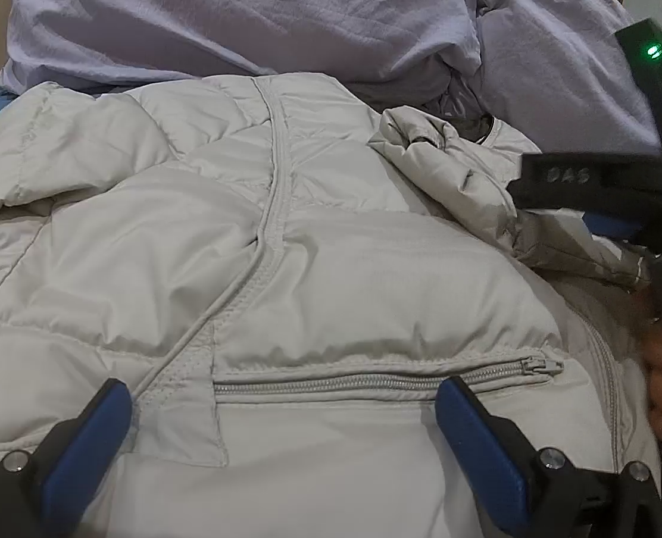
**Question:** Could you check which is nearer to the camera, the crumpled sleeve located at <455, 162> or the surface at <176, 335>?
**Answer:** The surface at <176, 335>

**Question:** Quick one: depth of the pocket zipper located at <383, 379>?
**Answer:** Around 109 millimetres

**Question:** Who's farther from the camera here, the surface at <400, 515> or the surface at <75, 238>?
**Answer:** The surface at <75, 238>

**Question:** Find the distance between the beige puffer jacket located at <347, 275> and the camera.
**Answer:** Around 132 millimetres

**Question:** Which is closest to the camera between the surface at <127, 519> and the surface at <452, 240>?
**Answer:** The surface at <127, 519>

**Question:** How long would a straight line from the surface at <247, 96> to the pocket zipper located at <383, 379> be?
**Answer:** Around 255 millimetres

